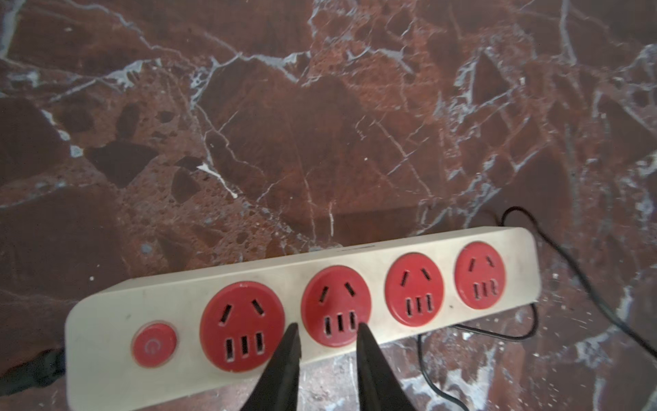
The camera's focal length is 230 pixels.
> In the end effector frame, what up/down move lines me up with the power strip at (x=158, y=306)? (in centimetres)
Up 0.8 cm
> teleop check: sideways distance from claw to the power strip at (x=158, y=306)? (in centimetres)
Left 7.2 cm
> In the direction the gripper is pointing, how far off is the power strip at (x=158, y=306)? (in centimetres)
0.7 cm
